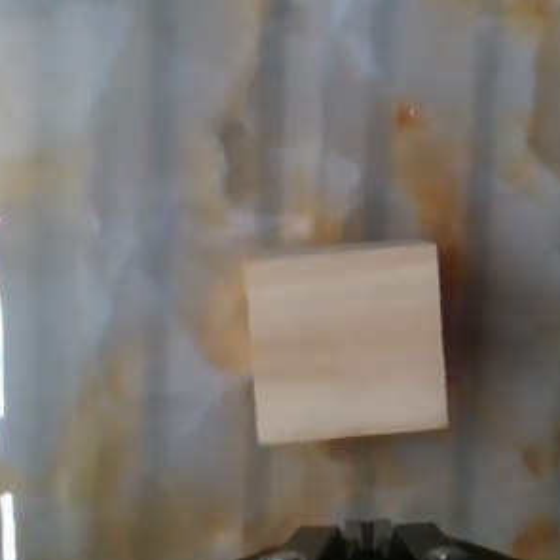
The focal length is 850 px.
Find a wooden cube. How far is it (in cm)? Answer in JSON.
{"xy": [344, 298], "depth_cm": 26.3}
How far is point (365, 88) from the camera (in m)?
0.315
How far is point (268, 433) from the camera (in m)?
0.265
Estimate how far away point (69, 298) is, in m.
0.313
